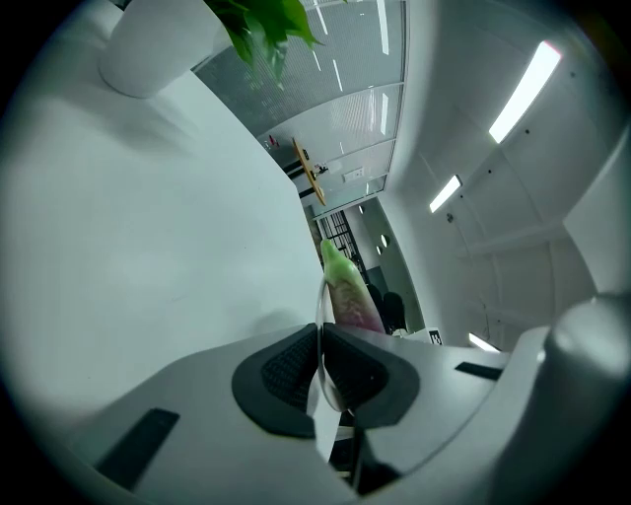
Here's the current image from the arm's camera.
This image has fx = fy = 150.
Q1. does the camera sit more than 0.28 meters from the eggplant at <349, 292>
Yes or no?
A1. No

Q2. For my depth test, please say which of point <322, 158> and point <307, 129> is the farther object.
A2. Point <322, 158>

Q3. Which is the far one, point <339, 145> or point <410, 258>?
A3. Point <410, 258>

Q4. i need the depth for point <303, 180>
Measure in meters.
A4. Approximately 2.51 meters

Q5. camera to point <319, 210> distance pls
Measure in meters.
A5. Approximately 4.02 meters

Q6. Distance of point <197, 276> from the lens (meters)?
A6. Approximately 0.09 meters

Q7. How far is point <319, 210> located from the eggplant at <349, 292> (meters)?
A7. Approximately 4.08 meters

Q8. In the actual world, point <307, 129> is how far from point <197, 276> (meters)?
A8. Approximately 2.26 meters

